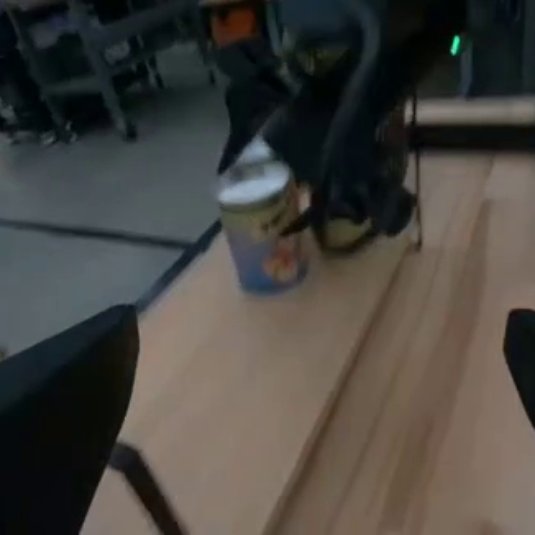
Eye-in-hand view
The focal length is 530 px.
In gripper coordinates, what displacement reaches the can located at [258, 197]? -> 33 mm left, 56 mm down and 320 mm forward
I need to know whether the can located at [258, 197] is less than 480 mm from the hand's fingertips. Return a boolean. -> True
